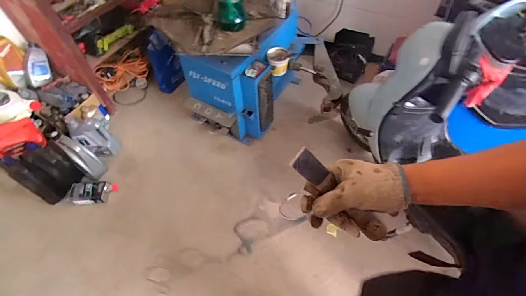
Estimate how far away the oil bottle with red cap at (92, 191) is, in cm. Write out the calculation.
Edges: (66, 194), (118, 190)
Actual span ≈ 28.0 cm
Apparent span = √((118 - 66)² + (194 - 190)²) = 52 px
Focal length ≈ 290 px
Depth = focal length · actual span / apparent span = 290 · 28.0 / 52 = 156.2 cm
